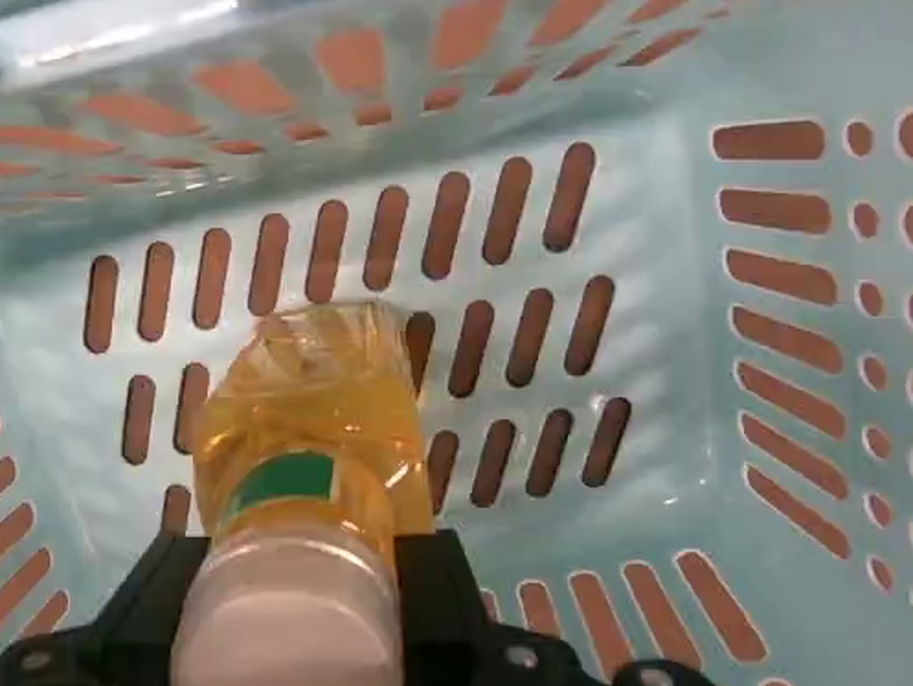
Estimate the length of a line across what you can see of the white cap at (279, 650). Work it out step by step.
Actual size ≈ 3.3 cm
Edges: (173, 650), (399, 650)
Size in the image = 399 − 173 = 226 px
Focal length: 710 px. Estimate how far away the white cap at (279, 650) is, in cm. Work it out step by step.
Distance from the camera = focal length × actual size ÷ size in the image = 710 × 3.3 ÷ 226 = 10.4 cm
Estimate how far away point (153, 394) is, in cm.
27.4
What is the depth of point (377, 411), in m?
0.18
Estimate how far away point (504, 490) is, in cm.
27.9
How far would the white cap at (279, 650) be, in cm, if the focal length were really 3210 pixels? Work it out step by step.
Distance from the camera = focal length × actual size ÷ size in the image = 3210 × 3.3 ÷ 226 = 46.9 cm
